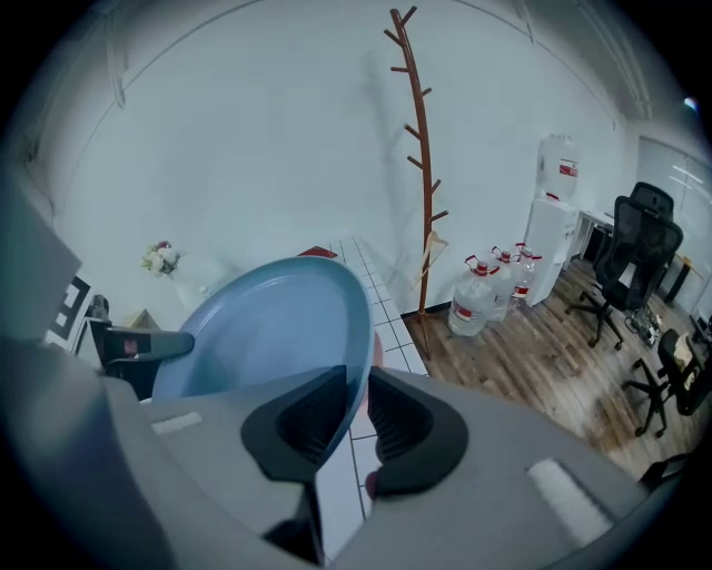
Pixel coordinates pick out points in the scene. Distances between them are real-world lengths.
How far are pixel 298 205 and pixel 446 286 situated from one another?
3.375 ft

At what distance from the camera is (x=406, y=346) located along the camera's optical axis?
11.55 inches

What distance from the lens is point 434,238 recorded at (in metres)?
0.689

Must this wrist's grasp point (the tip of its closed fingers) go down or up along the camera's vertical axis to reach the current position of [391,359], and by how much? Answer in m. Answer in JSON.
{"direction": "down", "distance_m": 0.081}

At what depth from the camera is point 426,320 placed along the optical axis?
119.4cm

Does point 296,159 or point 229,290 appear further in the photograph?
point 296,159

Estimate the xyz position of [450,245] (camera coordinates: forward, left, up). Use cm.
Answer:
(89.8, -55.7, 22.8)

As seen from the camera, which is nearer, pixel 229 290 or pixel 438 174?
pixel 229 290

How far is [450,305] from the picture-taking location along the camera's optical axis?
1.175m

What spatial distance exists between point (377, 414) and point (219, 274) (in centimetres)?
108.2

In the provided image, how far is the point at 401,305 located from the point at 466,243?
1.918ft

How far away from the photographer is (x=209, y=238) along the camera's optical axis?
2.274 ft

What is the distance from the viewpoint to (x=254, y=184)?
60.8 cm

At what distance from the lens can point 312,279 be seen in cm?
18.1

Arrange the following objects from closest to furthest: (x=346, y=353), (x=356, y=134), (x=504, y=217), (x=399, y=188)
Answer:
1. (x=346, y=353)
2. (x=356, y=134)
3. (x=399, y=188)
4. (x=504, y=217)

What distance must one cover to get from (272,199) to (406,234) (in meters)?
0.681

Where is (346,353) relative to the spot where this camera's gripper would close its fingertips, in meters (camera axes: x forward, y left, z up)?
(0.025, 0.000, -0.004)

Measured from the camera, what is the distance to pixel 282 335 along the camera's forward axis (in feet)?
0.518

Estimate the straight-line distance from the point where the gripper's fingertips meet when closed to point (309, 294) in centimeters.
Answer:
8.8

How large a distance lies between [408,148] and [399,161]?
7.7cm

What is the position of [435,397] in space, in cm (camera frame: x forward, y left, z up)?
(6.3, -3.6, -5.1)

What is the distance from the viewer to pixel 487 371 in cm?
79.1

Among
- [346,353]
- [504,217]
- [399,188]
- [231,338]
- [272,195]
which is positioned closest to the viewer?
[346,353]

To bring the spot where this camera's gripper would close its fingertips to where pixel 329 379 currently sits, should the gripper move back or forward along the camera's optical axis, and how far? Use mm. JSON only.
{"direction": "back", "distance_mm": 18}

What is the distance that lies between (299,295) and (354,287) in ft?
0.218

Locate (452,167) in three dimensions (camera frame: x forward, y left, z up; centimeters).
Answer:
(66.0, -47.7, 57.6)

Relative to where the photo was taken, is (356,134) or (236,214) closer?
(356,134)
